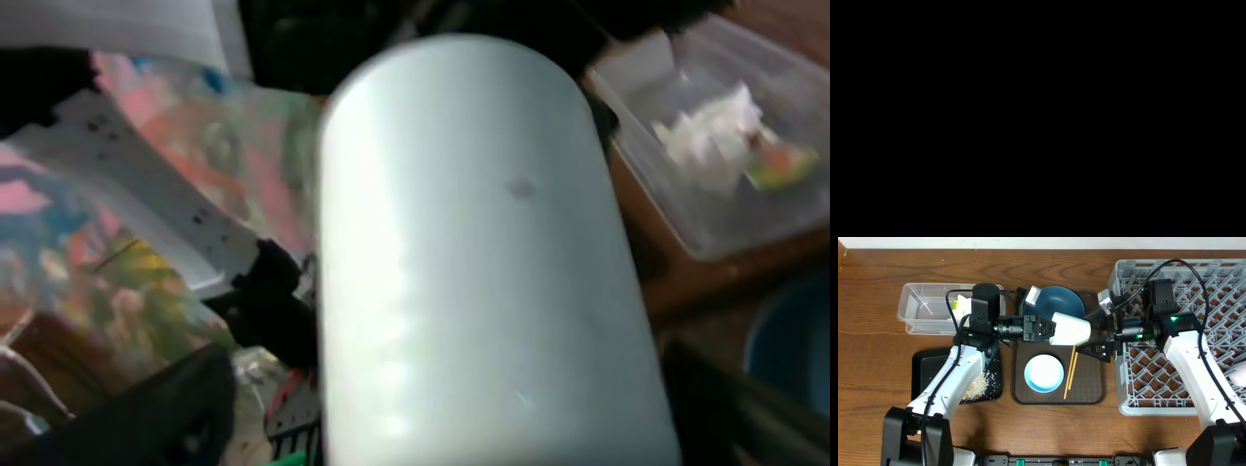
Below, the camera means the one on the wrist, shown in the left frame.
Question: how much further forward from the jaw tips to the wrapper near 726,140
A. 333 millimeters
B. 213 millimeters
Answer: A. 333 millimeters

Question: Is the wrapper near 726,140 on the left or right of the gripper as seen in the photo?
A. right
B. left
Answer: A. right

